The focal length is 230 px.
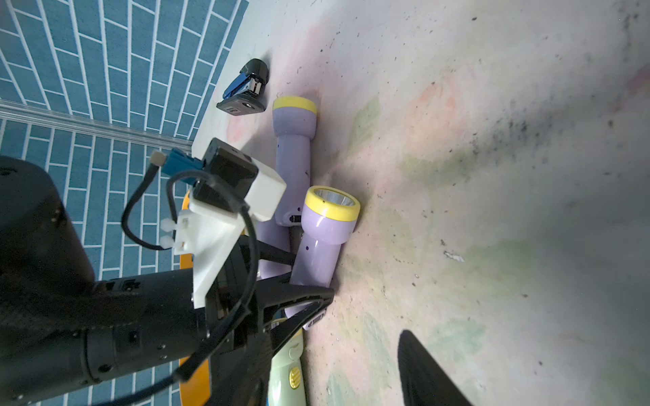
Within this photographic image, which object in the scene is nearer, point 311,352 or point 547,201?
point 547,201

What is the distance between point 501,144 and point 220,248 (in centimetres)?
16.7

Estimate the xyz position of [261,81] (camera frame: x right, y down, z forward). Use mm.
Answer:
(-102, -184, 350)

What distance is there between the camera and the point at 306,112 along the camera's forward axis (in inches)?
9.06

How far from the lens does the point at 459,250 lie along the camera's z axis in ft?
0.457

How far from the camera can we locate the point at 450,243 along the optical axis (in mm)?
143

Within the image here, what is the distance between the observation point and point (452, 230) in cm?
14.3

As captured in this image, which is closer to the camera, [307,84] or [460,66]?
[460,66]

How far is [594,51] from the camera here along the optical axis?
0.101 metres

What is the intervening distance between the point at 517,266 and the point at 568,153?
5.5cm

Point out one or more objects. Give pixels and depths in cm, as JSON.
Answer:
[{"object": "mat", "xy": [420, 257], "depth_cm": 15.8}]

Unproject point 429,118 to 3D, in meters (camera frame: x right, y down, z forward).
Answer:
(0.070, -0.059, 0.158)

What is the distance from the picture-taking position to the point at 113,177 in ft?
2.292

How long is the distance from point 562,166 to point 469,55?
8.0 cm

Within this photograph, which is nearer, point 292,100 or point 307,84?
point 292,100

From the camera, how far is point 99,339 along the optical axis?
12.0cm

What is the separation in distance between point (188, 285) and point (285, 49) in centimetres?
31.3

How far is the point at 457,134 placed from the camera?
14.3 cm
